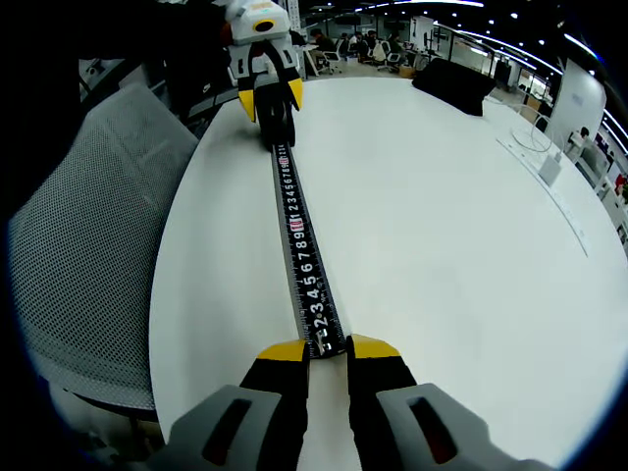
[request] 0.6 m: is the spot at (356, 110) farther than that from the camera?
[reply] no
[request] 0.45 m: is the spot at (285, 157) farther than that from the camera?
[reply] no
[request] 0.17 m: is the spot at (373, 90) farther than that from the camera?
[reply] yes
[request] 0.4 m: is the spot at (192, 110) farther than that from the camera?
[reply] yes
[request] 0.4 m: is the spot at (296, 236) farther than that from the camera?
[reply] no
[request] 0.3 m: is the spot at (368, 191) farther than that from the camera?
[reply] no
